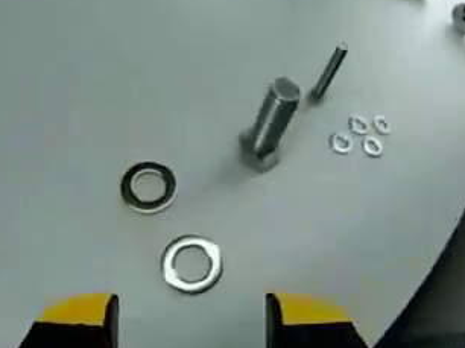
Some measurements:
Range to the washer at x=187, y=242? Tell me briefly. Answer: I'd estimate 191mm.
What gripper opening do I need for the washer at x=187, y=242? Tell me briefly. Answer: 35mm or so.
